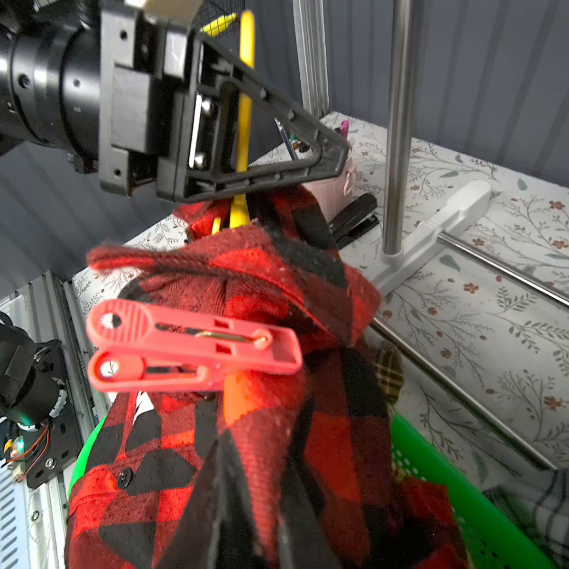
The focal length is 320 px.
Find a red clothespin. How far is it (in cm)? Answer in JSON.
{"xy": [151, 340], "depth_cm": 7.8}
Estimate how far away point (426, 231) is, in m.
0.430
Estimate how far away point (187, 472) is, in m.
0.216
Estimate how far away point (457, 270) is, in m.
0.427
